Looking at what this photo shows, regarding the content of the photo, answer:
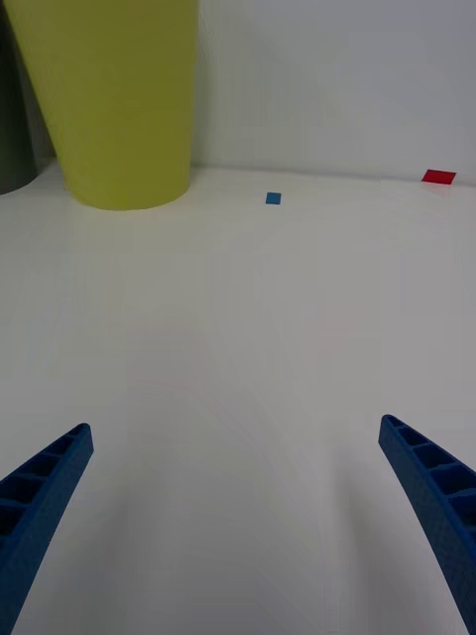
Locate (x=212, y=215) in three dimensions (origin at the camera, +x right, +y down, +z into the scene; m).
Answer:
(-0.025, -0.125, 0.466)

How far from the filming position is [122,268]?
0.369 metres

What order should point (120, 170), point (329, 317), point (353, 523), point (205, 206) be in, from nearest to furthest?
1. point (353, 523)
2. point (329, 317)
3. point (120, 170)
4. point (205, 206)

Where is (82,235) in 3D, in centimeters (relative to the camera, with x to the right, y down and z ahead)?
(-16.2, -9.1, 41.6)

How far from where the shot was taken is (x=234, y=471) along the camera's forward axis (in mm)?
217

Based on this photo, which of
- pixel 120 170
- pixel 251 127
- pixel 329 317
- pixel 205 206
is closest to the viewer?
pixel 329 317

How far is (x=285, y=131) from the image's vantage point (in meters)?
0.557

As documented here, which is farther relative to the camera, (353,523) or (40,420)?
(40,420)

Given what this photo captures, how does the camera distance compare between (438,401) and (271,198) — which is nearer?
(438,401)

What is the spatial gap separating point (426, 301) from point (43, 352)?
0.322m

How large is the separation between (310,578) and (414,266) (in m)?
0.316

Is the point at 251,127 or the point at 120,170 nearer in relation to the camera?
the point at 120,170

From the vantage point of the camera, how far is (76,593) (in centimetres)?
16.9

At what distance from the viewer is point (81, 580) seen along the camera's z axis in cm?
17.3

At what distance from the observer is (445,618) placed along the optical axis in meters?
0.169

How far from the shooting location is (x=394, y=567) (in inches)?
7.21

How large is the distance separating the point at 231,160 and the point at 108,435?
0.481m

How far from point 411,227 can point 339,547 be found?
0.390m

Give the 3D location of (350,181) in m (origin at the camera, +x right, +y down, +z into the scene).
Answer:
(0.172, -0.206, 0.574)

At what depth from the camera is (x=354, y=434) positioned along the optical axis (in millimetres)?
239

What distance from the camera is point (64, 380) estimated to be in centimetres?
26.1

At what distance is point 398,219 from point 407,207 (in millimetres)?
44

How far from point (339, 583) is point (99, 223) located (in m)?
0.401
